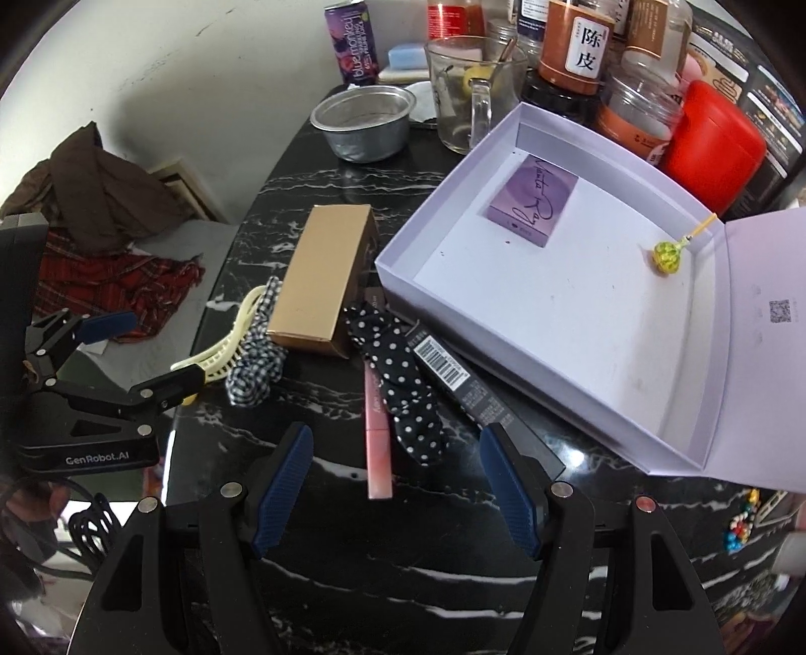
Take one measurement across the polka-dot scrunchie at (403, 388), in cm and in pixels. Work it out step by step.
Real span: about 9.7 cm
Edge pixels: (364, 302), (435, 464)
Span in the image = sqrt((435 - 364)^2 + (464 - 302)^2) = 177 px
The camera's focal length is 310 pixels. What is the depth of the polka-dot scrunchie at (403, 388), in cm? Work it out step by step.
Depth = focal length * real span / span in the image = 310 * 9.7 / 177 = 17.0 cm
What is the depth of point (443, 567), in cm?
15.1
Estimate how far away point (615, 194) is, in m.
0.214
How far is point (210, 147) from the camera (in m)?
0.493
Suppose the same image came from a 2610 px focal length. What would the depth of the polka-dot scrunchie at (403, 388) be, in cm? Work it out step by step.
Depth = focal length * real span / span in the image = 2610 * 9.7 / 177 = 143.0 cm
